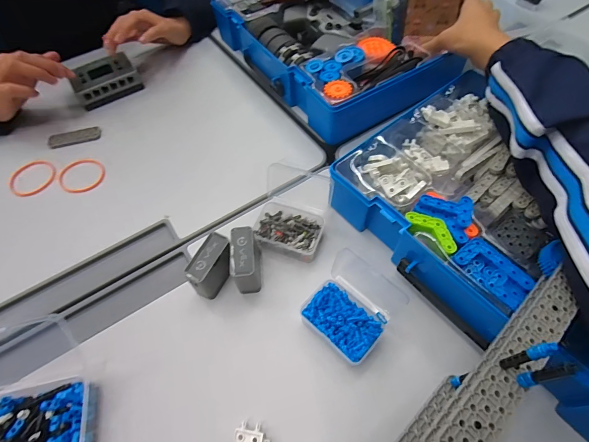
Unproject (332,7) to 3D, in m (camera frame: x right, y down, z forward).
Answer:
(0.063, -0.351, 0.551)

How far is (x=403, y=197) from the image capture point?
1.126 feet

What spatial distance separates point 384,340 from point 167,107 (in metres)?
0.481

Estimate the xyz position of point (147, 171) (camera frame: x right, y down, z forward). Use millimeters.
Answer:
(-215, -72, 488)

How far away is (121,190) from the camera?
0.462 metres

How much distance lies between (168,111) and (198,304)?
0.344 metres

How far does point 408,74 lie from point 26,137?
56.1 cm

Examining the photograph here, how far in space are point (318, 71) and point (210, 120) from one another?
19.5cm

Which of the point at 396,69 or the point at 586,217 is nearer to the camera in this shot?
the point at 586,217

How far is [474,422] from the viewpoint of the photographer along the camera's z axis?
19.6 centimetres

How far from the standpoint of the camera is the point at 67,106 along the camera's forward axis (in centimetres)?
54.5

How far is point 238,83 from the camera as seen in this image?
56.1cm

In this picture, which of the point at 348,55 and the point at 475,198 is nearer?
the point at 475,198

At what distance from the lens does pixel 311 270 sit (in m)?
0.369

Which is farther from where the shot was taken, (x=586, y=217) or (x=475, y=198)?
(x=475, y=198)

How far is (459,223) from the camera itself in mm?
323

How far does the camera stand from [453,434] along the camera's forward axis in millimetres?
191

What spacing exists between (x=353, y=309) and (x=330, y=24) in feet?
1.445

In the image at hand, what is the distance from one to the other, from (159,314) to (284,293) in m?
0.133

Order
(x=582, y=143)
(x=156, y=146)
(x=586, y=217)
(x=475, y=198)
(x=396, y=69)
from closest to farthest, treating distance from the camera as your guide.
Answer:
(x=586, y=217) < (x=582, y=143) < (x=475, y=198) < (x=396, y=69) < (x=156, y=146)

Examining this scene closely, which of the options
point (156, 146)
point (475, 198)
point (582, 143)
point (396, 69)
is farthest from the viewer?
point (156, 146)

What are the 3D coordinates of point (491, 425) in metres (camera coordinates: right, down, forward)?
(0.115, 0.120, 0.196)

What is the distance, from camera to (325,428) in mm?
296
